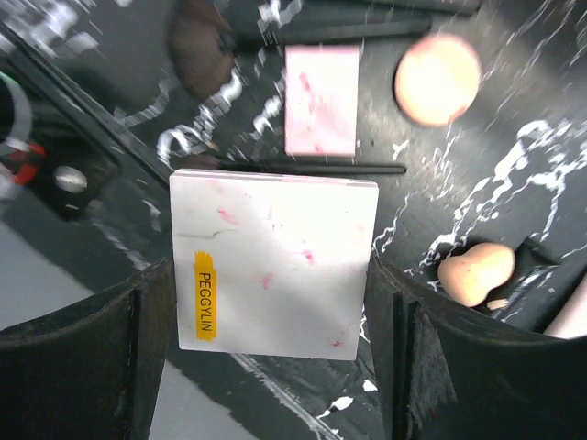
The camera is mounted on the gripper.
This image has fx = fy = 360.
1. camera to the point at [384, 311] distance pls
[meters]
0.114 m.
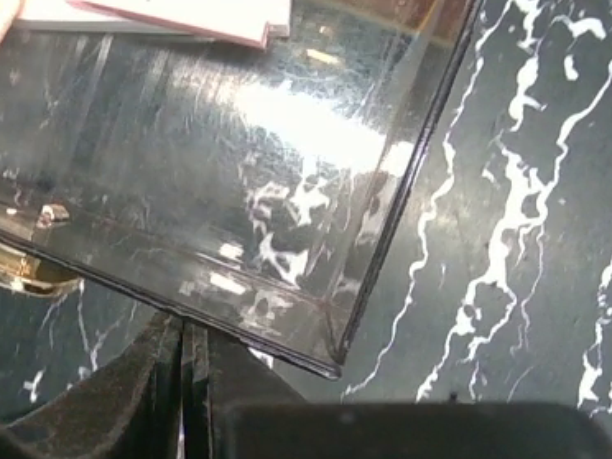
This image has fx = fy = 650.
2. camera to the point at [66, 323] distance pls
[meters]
0.327 m.
